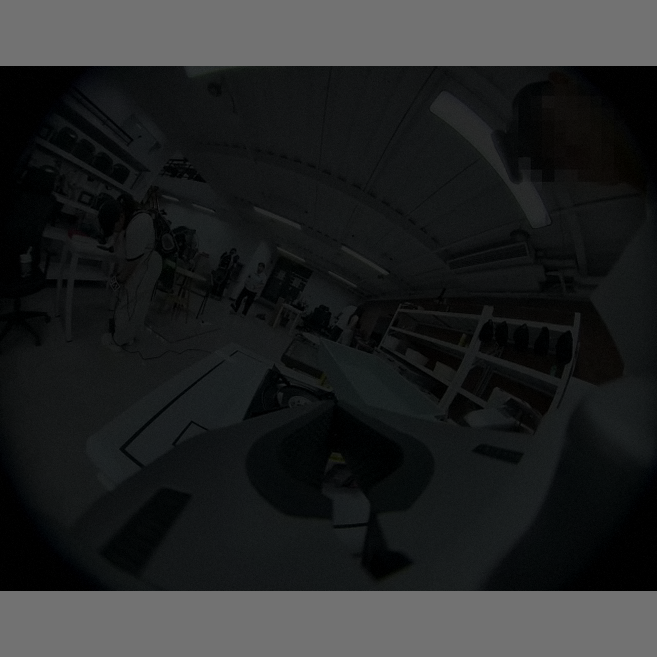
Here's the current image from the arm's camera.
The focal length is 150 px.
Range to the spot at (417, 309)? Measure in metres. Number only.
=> 2.82
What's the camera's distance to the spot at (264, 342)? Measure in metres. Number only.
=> 2.98
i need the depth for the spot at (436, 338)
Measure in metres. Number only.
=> 2.71
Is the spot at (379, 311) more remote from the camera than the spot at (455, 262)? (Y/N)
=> Y.
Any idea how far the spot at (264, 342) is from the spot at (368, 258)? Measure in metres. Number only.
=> 2.82
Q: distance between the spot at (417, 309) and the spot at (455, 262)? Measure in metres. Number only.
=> 1.14
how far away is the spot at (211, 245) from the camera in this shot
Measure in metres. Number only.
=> 3.80
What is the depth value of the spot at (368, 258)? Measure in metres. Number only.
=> 3.17
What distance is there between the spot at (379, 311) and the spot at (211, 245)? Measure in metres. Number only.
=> 5.84
